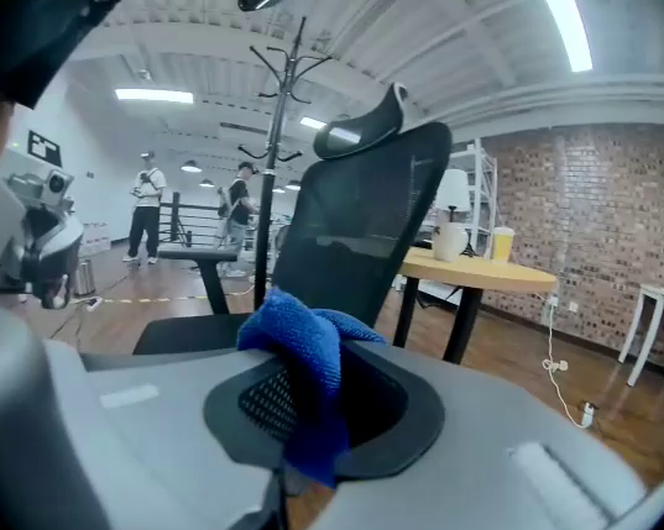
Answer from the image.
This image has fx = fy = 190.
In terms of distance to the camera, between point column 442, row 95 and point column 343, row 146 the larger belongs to point column 442, row 95.
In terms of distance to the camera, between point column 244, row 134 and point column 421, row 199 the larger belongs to point column 244, row 134.
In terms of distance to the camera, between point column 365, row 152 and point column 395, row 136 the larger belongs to point column 365, row 152.
